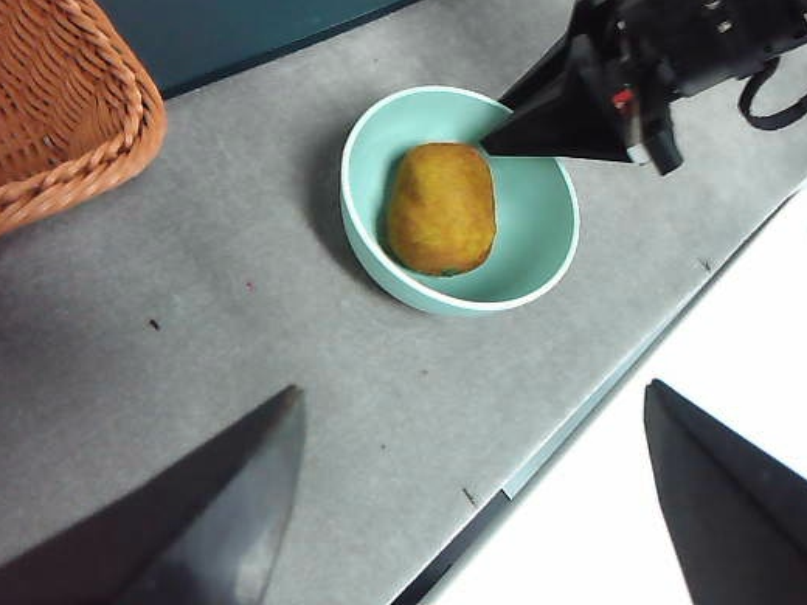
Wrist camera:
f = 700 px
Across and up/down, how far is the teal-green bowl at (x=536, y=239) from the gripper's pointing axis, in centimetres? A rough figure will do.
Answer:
It's 3 cm right and 6 cm down.
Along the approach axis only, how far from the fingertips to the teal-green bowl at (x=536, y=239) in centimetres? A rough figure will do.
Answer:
24 cm ahead.
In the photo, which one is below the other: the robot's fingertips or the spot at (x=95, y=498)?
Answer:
The spot at (x=95, y=498) appears below the robot's fingertips in the photo.
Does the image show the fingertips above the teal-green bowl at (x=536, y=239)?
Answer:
No.
